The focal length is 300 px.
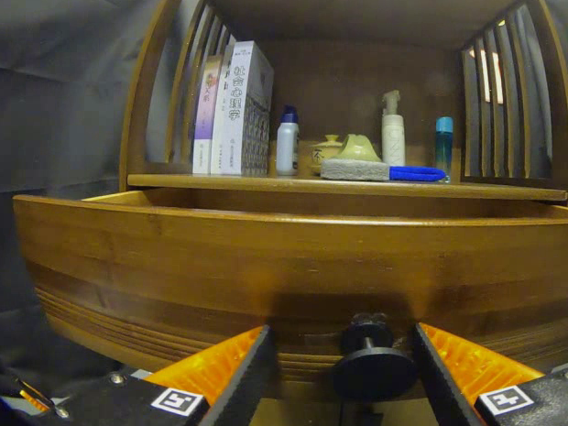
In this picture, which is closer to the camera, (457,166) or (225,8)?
(225,8)

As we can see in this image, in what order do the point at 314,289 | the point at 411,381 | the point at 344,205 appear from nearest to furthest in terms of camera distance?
the point at 411,381
the point at 314,289
the point at 344,205

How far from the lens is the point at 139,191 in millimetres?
306

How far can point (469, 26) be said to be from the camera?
391mm

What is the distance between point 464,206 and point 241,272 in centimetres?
27.0

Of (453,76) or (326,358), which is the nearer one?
(326,358)

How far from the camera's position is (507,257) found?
0.405 feet

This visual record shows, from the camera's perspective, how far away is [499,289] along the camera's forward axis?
0.128 meters

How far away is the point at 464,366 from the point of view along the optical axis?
0.293 feet

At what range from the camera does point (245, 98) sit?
42.9 centimetres

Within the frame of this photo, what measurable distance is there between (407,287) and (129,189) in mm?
319

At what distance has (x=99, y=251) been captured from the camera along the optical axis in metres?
0.166

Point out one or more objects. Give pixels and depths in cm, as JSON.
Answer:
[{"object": "knob", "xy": [373, 364], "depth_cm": 11.0}, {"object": "drawer", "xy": [333, 265], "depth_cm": 14.0}, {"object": "desk", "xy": [347, 184], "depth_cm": 28.3}]

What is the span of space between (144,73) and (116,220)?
26.8 cm

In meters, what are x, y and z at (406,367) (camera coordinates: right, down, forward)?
(0.049, 0.079, 0.107)

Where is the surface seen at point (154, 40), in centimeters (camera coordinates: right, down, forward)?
(-18.6, -25.2, 30.7)

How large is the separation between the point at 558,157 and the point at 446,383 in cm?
35.4

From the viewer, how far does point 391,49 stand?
0.561 meters
